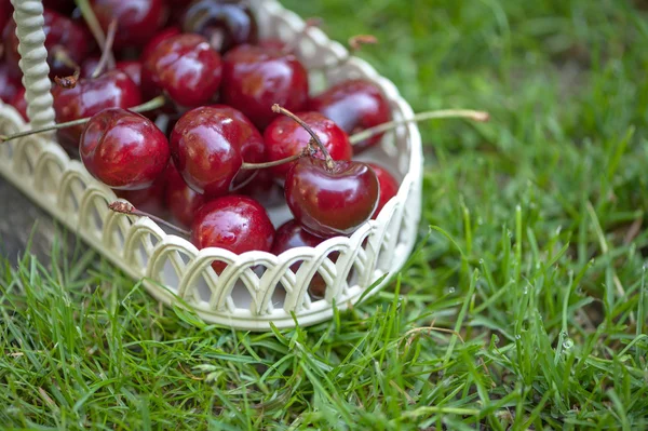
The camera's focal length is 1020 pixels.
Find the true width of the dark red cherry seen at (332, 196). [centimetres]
Close to 2.3 centimetres.
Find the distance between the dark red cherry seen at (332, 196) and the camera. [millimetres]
255 millimetres or so.
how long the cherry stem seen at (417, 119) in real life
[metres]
It's 0.040 metres long.
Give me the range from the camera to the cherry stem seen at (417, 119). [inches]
Somewhere near 11.3 inches.
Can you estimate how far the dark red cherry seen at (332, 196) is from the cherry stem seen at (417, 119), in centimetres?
Somewhere around 4.6 centimetres.
